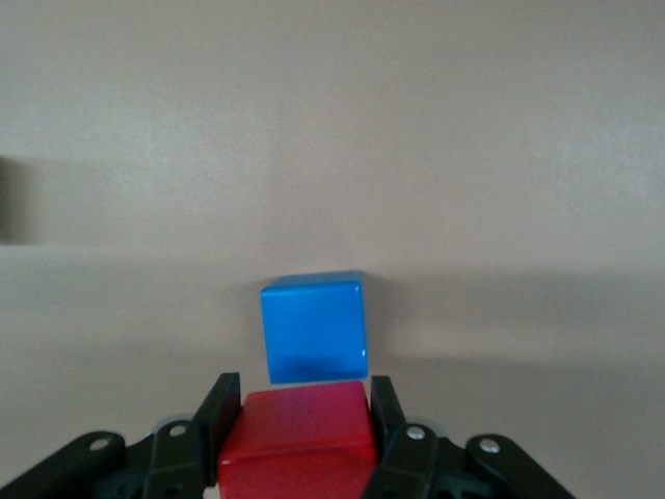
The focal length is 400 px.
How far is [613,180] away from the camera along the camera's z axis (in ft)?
0.746

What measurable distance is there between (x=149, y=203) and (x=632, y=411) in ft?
1.043

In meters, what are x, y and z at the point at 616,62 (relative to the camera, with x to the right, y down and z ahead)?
(0.157, -0.105, 0.222)

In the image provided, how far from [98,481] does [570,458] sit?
10.13 inches

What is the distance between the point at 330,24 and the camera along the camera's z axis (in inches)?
9.11

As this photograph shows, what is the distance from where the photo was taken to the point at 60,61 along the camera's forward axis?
245 millimetres

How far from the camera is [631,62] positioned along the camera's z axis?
22.2cm

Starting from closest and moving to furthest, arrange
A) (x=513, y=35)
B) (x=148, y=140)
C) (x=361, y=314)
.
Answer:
(x=361, y=314), (x=513, y=35), (x=148, y=140)

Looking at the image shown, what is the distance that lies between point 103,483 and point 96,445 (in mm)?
11

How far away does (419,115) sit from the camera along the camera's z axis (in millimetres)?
232

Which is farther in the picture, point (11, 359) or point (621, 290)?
point (11, 359)

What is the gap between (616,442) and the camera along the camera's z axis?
239 mm

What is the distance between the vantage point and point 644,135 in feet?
0.736

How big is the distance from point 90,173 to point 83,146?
0.056 feet

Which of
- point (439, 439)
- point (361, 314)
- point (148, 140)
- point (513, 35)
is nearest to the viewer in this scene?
point (439, 439)

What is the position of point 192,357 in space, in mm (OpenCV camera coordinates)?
(-90, 67, 254)

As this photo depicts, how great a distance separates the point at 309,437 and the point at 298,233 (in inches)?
5.31

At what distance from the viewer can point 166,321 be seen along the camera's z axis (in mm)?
254

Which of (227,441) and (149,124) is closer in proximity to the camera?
(227,441)

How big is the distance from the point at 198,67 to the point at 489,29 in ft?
0.558

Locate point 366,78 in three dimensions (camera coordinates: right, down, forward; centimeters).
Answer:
(1.8, -10.0, 23.3)

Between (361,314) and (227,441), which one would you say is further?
(361,314)

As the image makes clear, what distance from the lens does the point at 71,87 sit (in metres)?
0.246
